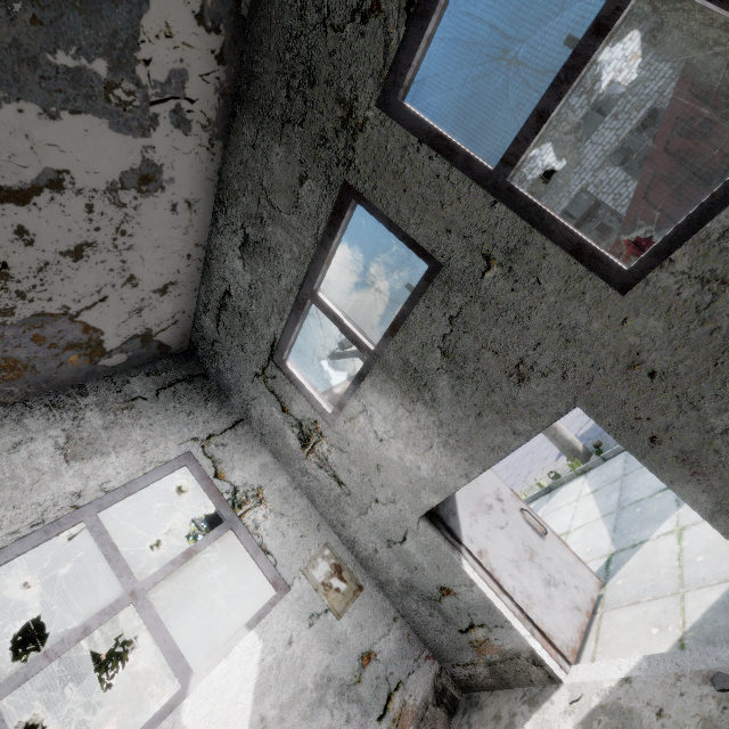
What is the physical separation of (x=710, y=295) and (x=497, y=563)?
3.58 m

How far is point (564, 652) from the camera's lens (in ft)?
13.3

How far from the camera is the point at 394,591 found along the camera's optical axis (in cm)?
524

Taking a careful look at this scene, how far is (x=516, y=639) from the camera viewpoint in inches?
162

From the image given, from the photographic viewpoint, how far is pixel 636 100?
61.9 feet

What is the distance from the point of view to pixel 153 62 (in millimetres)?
3340

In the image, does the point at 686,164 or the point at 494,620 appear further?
the point at 686,164

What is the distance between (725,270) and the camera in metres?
2.15

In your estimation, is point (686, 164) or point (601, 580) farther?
point (686, 164)

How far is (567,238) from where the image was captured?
2.61 metres

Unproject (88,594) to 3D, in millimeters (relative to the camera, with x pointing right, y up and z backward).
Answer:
(-6359, -5283, -8391)

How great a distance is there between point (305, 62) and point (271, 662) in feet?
21.2

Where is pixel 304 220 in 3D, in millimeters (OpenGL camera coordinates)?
(-656, 1581, -4000)

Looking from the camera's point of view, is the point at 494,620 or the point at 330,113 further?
the point at 494,620

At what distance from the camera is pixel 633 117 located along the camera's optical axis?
19109 millimetres

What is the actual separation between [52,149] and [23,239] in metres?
0.98

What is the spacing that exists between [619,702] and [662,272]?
3.77m

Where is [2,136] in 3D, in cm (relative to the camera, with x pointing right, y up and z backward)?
(-298, 188, -301)

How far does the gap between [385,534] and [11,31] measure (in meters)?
5.98

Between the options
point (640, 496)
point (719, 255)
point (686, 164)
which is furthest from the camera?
point (686, 164)

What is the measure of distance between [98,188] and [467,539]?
567 centimetres

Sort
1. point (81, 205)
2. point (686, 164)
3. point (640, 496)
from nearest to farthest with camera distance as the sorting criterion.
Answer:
point (81, 205) → point (640, 496) → point (686, 164)

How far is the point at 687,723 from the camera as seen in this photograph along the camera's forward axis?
9.02 ft
